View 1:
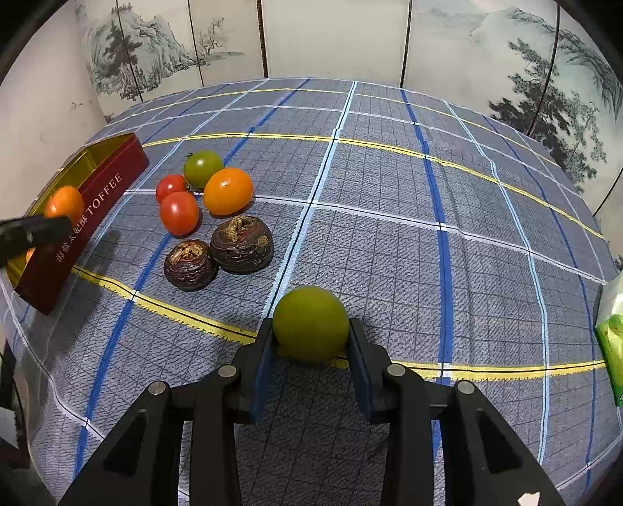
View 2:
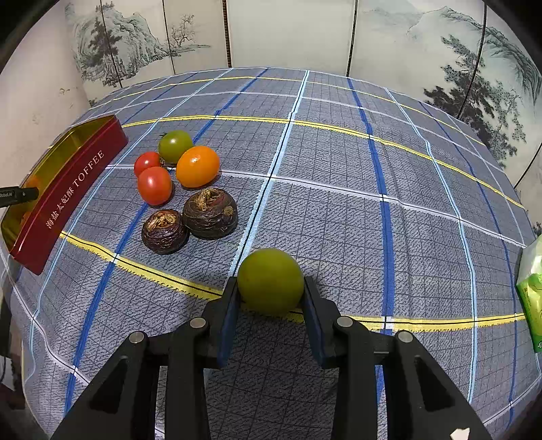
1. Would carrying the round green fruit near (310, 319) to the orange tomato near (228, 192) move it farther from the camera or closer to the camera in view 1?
Farther.
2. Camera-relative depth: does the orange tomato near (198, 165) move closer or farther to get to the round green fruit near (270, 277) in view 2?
Closer.
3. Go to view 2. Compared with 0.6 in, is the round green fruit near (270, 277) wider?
Yep.
